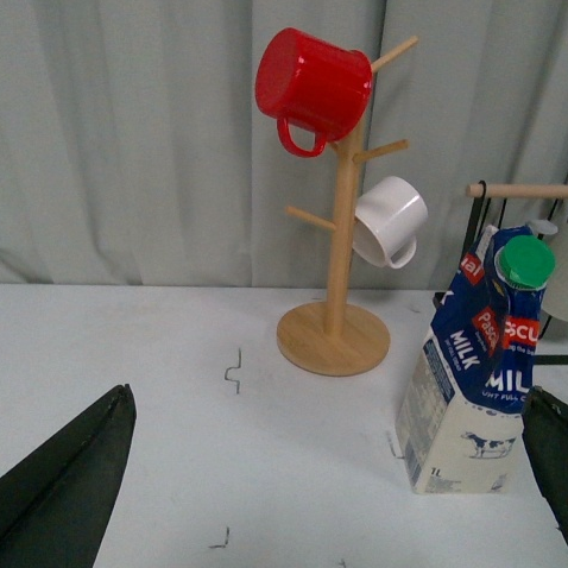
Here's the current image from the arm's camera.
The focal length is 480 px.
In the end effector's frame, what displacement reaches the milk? 11.6 cm right, 13.0 cm down and 14.3 cm forward.
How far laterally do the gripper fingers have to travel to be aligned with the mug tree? 5.6 cm right.
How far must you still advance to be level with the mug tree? 34.3 cm.
